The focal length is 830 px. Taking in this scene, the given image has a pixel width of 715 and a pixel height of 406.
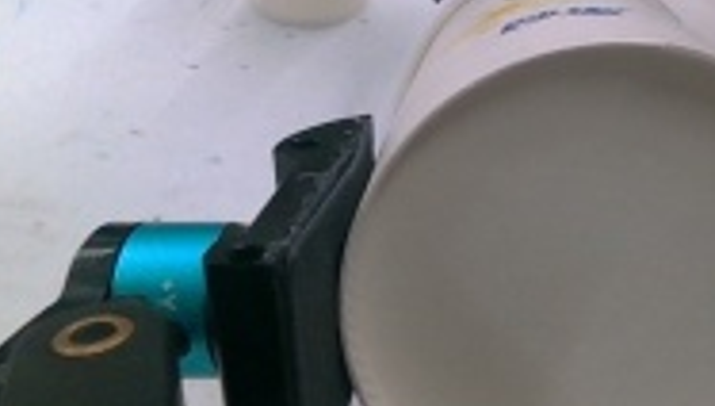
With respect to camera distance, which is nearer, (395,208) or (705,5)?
(395,208)

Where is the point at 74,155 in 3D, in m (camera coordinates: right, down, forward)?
(-0.095, -0.017, 0.310)

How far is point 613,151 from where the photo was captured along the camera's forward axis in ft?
0.258

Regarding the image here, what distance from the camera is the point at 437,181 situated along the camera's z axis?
8.3cm

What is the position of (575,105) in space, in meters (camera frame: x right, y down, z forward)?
(0.021, -0.009, 0.078)

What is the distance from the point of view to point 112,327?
0.076 meters

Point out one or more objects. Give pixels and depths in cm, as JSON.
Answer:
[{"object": "cup", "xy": [609, 289], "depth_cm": 8.2}]

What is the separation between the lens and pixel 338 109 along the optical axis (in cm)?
32.8

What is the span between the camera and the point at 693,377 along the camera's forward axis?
0.271ft

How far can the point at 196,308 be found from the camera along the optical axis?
0.282 ft

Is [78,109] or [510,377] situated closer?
[510,377]

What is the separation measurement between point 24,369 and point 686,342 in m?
0.060

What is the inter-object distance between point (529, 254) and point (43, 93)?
0.286 metres

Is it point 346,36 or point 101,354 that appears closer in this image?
point 101,354

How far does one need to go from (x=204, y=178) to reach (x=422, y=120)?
0.748ft

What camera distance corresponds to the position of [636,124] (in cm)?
7.7

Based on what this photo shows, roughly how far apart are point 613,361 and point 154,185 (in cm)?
23.7

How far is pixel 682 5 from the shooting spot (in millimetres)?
384
